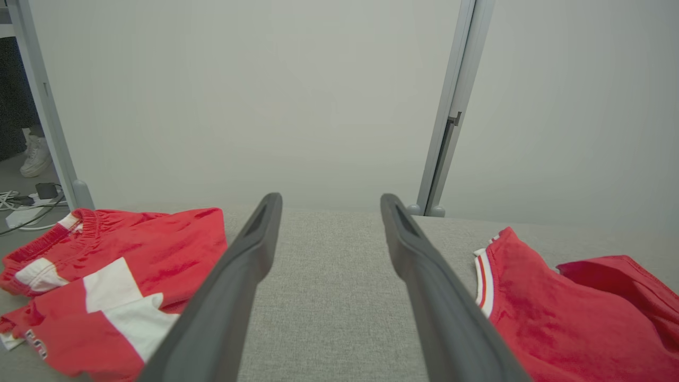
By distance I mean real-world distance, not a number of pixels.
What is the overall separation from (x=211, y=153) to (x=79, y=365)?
589 mm

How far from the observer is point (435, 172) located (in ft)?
2.322

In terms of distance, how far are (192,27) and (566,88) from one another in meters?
0.873

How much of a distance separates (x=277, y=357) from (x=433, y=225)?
304mm

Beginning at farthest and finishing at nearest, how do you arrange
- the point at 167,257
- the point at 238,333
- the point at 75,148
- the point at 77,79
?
the point at 75,148 → the point at 77,79 → the point at 167,257 → the point at 238,333

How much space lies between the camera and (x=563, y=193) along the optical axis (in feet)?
2.310

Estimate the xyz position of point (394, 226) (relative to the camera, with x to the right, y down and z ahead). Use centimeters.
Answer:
(1.9, 1.4, 8.7)

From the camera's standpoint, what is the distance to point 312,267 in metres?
0.298

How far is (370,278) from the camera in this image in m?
0.285

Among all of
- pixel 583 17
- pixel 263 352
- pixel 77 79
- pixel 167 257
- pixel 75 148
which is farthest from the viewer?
pixel 75 148

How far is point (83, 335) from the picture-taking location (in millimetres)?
168

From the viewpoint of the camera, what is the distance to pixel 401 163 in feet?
2.241

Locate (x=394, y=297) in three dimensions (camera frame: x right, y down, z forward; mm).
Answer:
(57, 114, 263)

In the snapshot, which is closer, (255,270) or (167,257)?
(255,270)

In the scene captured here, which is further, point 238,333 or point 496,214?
point 496,214

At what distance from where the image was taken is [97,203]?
755 millimetres

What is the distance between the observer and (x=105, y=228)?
1.084 feet

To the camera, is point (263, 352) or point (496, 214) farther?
point (496, 214)

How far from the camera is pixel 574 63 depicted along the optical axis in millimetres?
572

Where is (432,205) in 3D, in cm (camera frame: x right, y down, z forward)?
(26.5, 5.7, 73.8)

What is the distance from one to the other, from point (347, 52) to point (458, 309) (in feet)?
2.011

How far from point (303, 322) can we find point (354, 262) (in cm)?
9.7

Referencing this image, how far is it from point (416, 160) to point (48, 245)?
0.695 m
